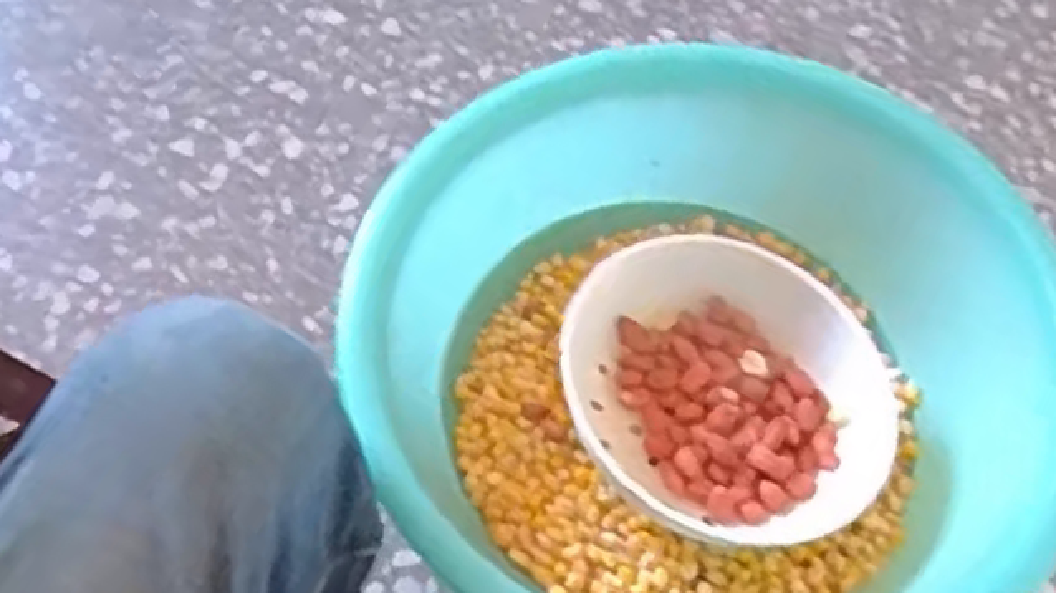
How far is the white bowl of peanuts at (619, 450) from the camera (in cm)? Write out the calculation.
Endpoints: (560, 375), (897, 375)
True size: about 16.3 cm
Size in pixels = 897 - 560 = 337 px
Focal length: about 1130 px
Distance = focal length * true size / size in pixels = 1130 * 16.3 / 337 = 54.7 cm
